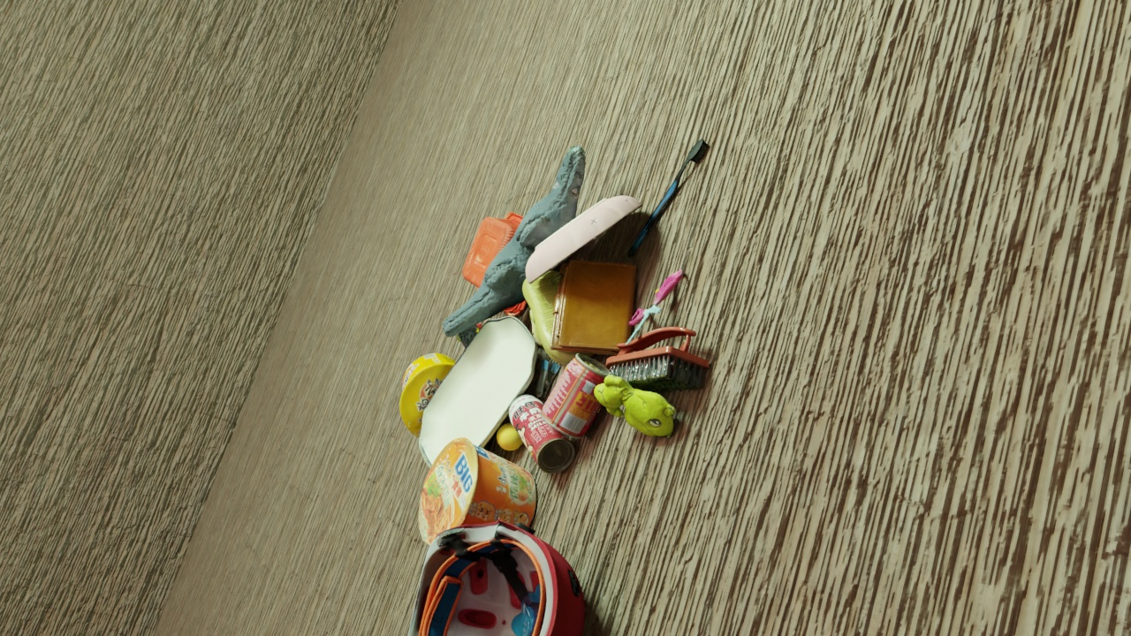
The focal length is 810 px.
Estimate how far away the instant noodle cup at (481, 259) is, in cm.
139.4
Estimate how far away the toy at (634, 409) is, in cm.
94.0
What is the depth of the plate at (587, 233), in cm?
112.8
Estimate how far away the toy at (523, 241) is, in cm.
125.2
